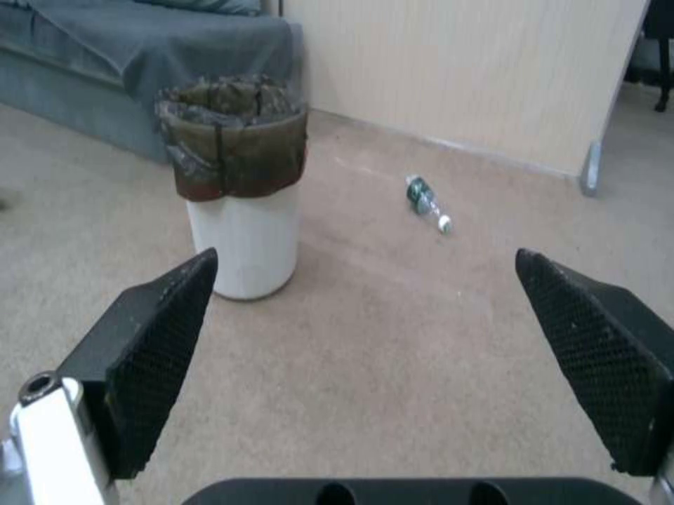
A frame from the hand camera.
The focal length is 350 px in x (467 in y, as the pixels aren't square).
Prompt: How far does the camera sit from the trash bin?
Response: 19 inches

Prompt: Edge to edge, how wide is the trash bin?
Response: 7 inches

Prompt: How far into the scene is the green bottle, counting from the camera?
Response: 37 inches

